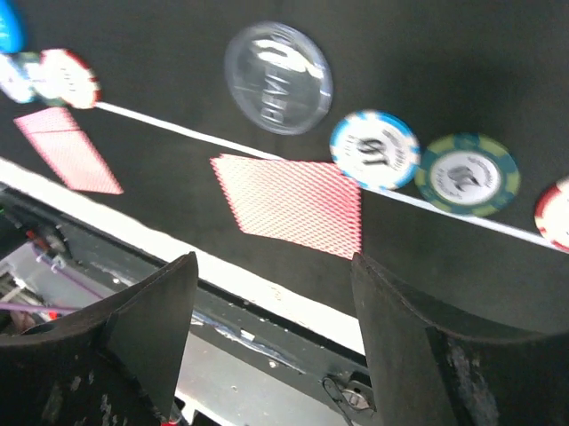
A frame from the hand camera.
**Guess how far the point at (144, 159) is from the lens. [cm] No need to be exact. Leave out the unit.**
26

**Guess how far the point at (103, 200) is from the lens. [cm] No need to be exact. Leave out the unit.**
34

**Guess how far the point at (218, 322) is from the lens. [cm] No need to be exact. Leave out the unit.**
40

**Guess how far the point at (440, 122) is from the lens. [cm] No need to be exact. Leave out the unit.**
14

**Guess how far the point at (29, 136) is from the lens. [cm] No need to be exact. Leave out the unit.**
32

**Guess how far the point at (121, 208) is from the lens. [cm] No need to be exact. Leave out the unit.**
33

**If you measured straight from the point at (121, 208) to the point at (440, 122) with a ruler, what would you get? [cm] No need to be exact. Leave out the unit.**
29

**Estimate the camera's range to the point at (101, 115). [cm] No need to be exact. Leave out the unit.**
25

